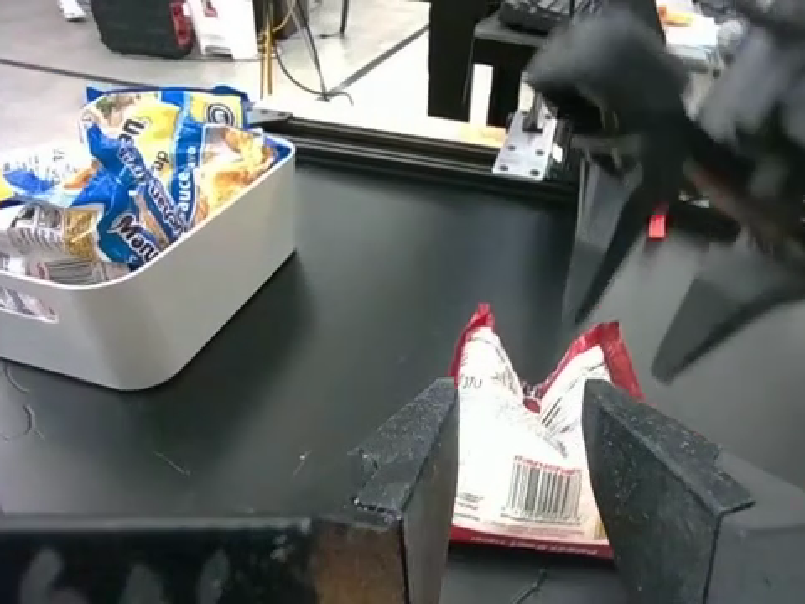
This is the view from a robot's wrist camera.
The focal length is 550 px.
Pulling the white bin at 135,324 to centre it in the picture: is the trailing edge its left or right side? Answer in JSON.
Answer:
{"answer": "left"}
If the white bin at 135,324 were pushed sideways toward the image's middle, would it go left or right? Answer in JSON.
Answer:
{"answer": "right"}
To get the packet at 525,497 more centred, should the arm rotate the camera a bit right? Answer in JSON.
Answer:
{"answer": "yes"}
